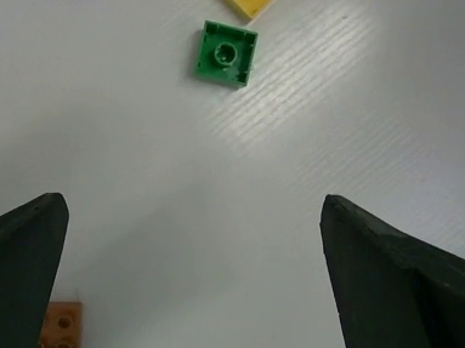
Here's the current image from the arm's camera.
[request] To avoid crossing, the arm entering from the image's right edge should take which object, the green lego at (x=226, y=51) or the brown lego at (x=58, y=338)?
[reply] the green lego
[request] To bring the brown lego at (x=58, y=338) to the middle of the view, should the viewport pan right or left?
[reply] left
